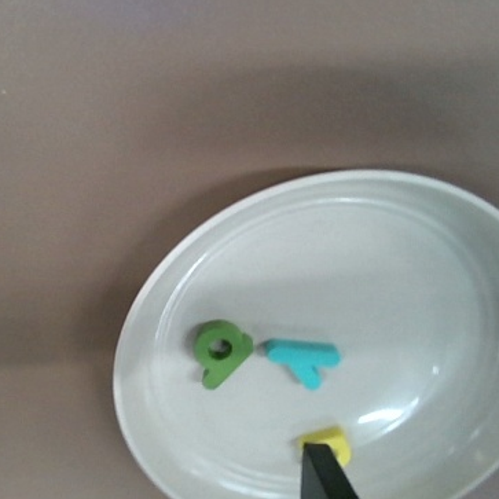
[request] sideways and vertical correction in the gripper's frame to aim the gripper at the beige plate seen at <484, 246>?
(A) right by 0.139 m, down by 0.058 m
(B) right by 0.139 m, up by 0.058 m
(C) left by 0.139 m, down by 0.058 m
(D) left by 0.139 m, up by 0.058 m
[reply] (B)
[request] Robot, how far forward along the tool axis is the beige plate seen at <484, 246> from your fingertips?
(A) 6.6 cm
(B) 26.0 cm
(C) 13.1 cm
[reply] (A)
